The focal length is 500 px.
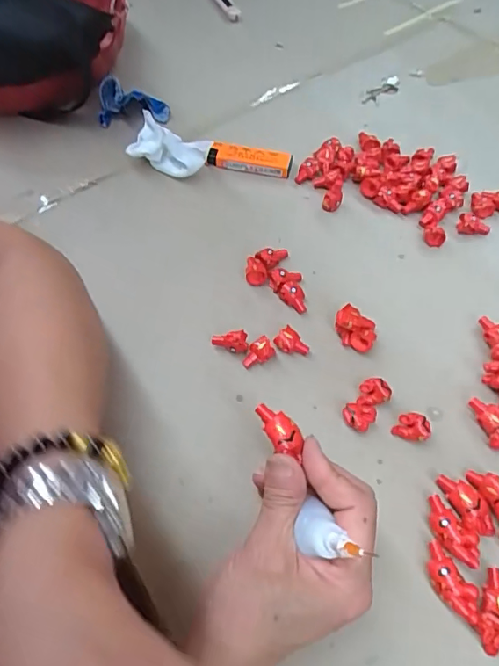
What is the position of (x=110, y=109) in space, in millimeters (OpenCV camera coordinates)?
(-139, -223, 500)

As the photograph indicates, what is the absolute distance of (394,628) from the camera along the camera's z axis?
281 mm

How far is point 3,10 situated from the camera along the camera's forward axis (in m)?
0.437

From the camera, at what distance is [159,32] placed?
768 mm

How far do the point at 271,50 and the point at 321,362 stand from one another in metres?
0.398

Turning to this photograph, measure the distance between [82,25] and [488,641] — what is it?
55.6 centimetres

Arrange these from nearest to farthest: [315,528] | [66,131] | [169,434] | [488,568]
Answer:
[315,528], [488,568], [169,434], [66,131]

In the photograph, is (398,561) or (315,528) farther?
(398,561)

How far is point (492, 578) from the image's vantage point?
28.4cm

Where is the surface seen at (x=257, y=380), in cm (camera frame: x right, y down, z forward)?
(0.6, 3.5, 36.2)

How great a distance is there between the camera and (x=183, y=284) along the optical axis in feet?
1.364

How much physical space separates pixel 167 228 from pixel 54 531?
32.1 cm

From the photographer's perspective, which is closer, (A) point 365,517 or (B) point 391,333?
(A) point 365,517

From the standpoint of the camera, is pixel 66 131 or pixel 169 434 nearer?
pixel 169 434

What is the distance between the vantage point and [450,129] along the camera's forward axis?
1.633 feet

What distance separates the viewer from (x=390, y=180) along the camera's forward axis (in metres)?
0.442

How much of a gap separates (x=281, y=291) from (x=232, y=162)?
145 millimetres

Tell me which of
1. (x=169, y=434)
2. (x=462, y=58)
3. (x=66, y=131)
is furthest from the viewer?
(x=462, y=58)

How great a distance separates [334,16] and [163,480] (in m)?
0.596

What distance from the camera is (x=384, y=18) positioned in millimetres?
623

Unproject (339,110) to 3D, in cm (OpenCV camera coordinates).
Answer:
(9.6, -23.7, 53.4)

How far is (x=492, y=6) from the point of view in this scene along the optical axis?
58.5 centimetres

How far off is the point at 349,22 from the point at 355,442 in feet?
1.827
